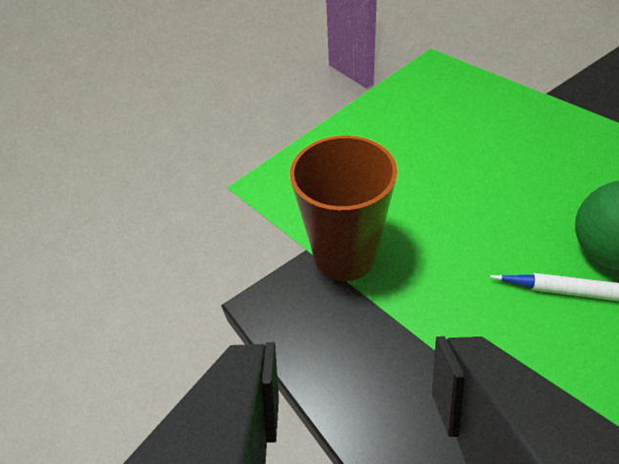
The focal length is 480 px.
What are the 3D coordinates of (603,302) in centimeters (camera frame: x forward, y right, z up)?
(35.0, 21.2, -5.1)

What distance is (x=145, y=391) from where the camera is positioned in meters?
1.200

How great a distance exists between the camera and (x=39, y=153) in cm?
184.2

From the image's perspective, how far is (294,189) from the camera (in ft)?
1.020

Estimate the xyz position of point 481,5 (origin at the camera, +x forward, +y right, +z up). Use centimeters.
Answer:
(231.1, 82.4, 108.9)

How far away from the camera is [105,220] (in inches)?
62.43

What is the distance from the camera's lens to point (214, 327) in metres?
1.303

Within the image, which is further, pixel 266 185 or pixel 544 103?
pixel 544 103

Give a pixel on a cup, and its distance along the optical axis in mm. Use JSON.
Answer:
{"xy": [339, 185], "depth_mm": 368}

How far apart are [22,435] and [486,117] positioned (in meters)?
1.260

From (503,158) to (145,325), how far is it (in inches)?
44.46

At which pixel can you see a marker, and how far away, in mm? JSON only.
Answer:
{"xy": [586, 288], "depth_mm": 345}

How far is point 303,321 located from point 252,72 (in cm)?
191.5

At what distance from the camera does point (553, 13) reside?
221.5cm

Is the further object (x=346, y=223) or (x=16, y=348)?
(x=16, y=348)

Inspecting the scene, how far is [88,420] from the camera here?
1.163m

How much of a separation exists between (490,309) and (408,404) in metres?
0.096

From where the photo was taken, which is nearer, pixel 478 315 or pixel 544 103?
pixel 478 315

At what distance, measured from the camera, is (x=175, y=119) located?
6.284ft
